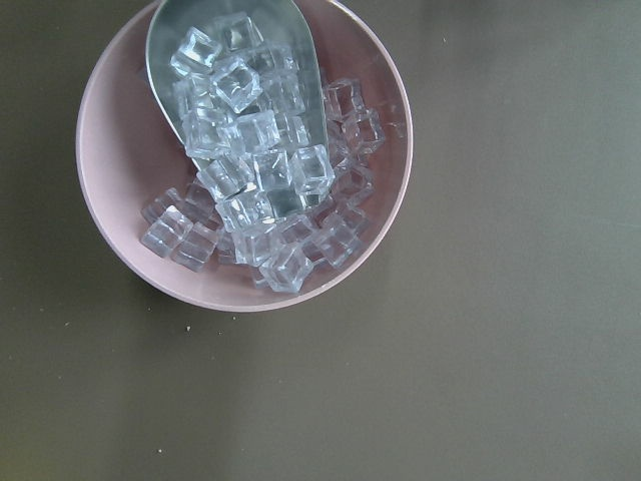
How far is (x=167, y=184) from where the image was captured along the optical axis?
0.345 meters

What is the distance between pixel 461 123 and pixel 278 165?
16.8cm

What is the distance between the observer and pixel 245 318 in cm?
36.9

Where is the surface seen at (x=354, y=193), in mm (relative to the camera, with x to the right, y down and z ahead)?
(23, -32, 324)

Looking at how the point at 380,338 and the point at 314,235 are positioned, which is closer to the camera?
the point at 314,235

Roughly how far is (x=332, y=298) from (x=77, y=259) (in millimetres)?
207

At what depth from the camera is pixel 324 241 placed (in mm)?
296

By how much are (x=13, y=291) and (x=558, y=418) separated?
446 mm

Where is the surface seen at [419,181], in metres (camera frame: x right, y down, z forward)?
(0.077, -0.045, 0.367)

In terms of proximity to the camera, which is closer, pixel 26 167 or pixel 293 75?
pixel 293 75

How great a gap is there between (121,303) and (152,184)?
0.344ft

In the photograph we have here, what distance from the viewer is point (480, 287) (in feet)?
1.197

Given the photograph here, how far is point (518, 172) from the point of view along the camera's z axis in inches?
14.37

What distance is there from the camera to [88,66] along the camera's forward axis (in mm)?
375

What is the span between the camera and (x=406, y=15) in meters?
0.369

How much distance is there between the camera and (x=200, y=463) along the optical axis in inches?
14.51

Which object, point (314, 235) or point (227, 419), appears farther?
point (227, 419)

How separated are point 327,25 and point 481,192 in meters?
0.173

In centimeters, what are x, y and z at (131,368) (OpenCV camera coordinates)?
(-15.2, 10.3, 37.1)

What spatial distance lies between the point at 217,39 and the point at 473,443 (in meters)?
0.345

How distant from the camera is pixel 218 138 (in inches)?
11.03
